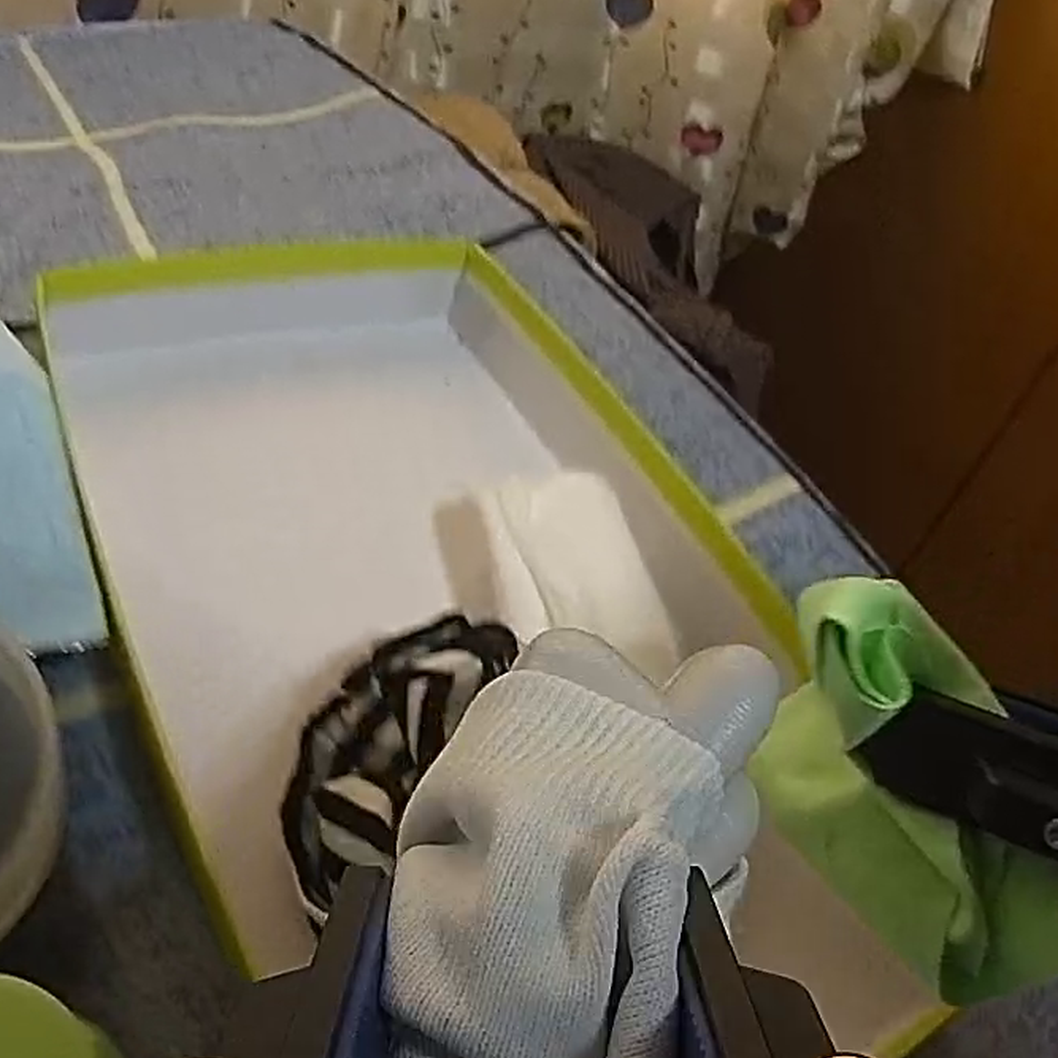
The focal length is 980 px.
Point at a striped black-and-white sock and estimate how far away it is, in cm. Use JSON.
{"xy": [386, 744], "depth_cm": 19.4}
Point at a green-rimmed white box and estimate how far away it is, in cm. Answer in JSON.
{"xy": [267, 475], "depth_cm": 26.8}
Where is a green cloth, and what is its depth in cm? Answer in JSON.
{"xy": [901, 839], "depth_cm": 15.7}
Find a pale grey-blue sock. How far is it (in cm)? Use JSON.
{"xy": [536, 855], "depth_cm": 10.3}
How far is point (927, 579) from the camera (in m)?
1.03
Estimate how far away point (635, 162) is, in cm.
88.7
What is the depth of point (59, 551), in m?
0.18
